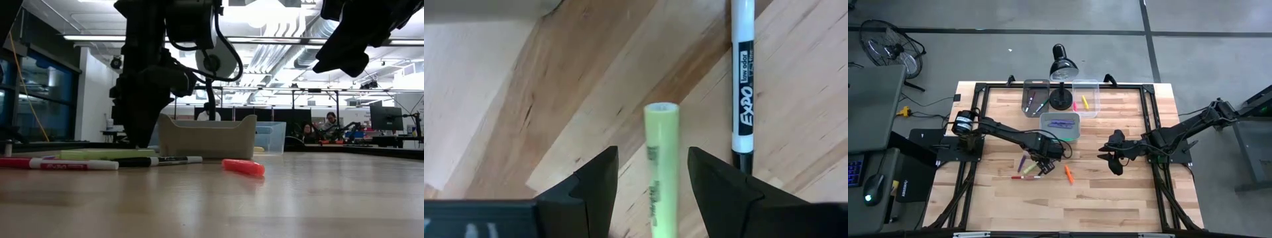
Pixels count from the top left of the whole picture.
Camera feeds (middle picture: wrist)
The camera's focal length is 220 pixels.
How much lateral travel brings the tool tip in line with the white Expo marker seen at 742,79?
Looks like 4.3 cm to the right.
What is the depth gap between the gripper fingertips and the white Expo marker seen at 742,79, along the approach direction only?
About 1.2 cm.
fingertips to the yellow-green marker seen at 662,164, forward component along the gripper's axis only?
About 0.7 cm.
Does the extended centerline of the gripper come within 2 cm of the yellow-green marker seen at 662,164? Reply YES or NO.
YES
